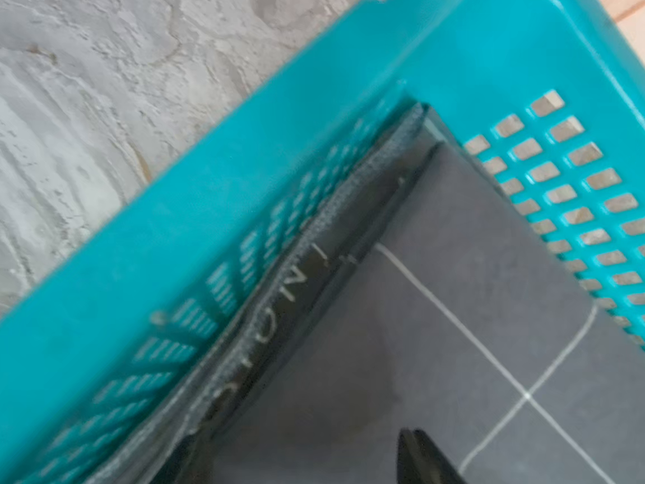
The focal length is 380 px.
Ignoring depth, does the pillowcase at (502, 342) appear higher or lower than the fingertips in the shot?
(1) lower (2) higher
(2)
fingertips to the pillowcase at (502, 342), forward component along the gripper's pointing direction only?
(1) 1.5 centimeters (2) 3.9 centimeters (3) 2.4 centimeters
(2)
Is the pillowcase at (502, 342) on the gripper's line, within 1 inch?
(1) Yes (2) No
(2)
